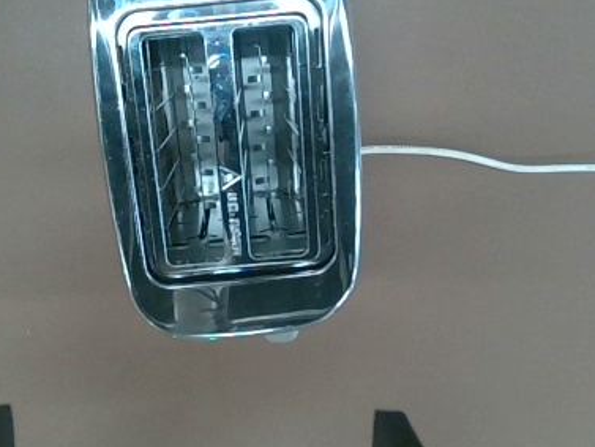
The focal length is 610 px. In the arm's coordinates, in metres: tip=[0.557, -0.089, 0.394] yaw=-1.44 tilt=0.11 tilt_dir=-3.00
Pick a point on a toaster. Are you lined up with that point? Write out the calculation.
Toaster: pixel (228, 176)
Where the gripper would land: (217, 215)
Gap right in the image ≈ 0.007 m
Gap up in the image ≈ 0.025 m
Image right, in the arm's axes = (cos(yaw), sin(yaw)) = (cos(-1.44), sin(-1.44)) = (0.130, -0.991)
Image up, in the arm's axes = (-sin(yaw), cos(yaw)) = (0.991, 0.130)
Move = gap right · image right + gap up · image up = 0.007 · (0.130, -0.991) + 0.025 · (0.991, 0.130) = (0.026, -0.004) m
New position = tip + move = (0.557, -0.089) + (0.026, -0.004) = (0.583, -0.093) m
Distance to move = √(0.026² + (-0.004)²) = 0.026 m
Lined up (within 0.02 m)? 0.026 ≥ 0.02, so no
